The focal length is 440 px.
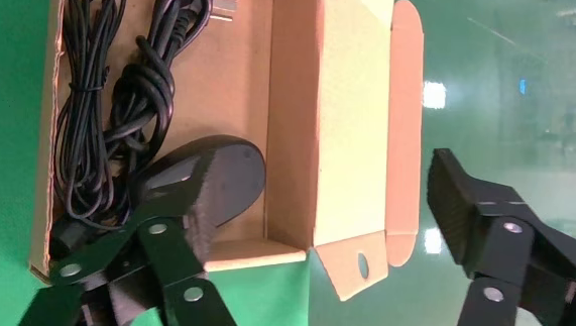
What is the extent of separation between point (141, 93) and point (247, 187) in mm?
112

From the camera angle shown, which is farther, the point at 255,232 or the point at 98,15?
the point at 255,232

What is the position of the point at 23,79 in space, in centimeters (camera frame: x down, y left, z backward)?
(-5.1, 16.0, -26.8)

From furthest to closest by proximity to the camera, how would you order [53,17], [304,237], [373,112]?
[373,112], [304,237], [53,17]

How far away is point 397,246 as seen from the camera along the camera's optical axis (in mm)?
524

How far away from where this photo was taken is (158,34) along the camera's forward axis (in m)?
0.289

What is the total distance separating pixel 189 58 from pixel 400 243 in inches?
13.25

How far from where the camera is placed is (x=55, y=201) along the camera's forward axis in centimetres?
26.4

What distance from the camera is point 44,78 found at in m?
0.272

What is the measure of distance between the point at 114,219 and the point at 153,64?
102 mm

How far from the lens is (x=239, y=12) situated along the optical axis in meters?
0.365

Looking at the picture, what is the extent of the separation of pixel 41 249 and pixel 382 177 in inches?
13.52

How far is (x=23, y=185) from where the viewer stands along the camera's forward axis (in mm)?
269

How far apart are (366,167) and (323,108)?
0.320 ft

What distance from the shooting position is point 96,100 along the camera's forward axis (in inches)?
10.32

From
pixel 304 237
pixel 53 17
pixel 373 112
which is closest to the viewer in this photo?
pixel 53 17

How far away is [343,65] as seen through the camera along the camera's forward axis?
417 millimetres

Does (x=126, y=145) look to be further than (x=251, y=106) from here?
No

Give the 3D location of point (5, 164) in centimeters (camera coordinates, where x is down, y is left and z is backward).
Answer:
(0.0, 16.6, -26.2)

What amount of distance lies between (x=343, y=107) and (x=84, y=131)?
0.242 m

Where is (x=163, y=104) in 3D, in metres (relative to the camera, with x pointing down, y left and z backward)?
(-0.037, 0.078, -0.281)

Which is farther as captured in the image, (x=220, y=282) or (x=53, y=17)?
(x=220, y=282)

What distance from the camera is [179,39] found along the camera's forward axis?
0.301 m
